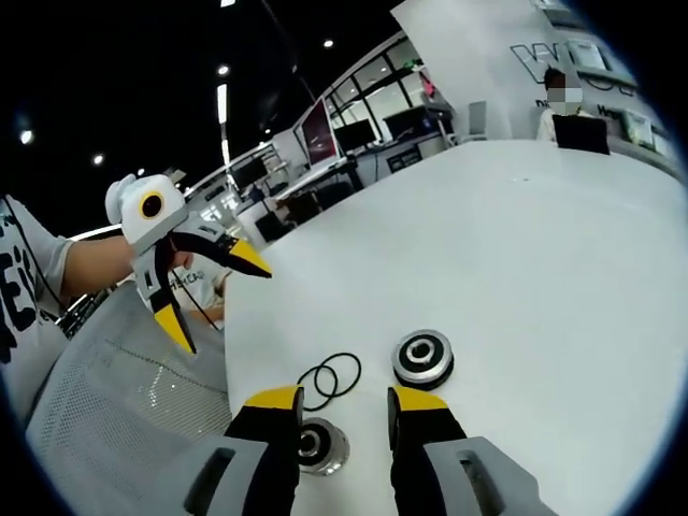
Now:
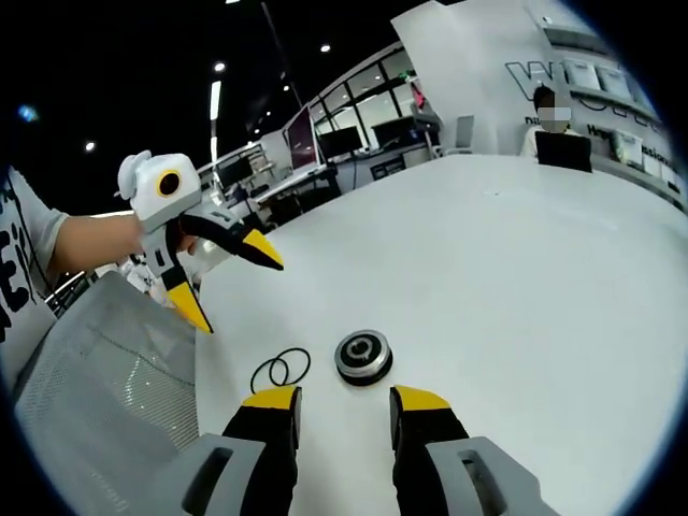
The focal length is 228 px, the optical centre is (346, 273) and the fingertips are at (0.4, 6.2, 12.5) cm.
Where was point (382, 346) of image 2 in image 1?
[444, 348]
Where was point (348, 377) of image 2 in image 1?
[409, 383]
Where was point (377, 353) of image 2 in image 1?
[440, 355]
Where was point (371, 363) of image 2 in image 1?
[434, 367]
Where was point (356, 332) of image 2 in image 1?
[413, 333]
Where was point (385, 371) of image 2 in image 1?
[447, 376]
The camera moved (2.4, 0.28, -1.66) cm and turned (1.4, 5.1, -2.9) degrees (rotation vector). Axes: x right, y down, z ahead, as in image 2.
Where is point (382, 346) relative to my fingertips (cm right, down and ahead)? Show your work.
Same point in image 1: (444, 348)
Lens distortion: too large to triangulate
Estimated depth ≈ 15.6 cm
Right of the camera ≈ 2.6 cm
Down from the camera ≈ 5.2 cm
From the fingertips = (right, down, depth) − fingertips = (2.6, 5.2, 15.6) − (0.4, 6.2, 12.5) = (2.2, -1.0, 3.1) cm
Between the fingers? no
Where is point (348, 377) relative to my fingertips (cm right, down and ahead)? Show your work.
Same point in image 1: (409, 383)
Lens distortion: too large to triangulate
Estimated depth ≈ 15.2 cm
Right of the camera ≈ 0.2 cm
Down from the camera ≈ 7.5 cm
From the fingertips = (right, down, depth) − fingertips = (0.2, 7.5, 15.2) − (0.4, 6.2, 12.5) = (-0.2, 1.3, 2.7) cm
Between the fingers? no
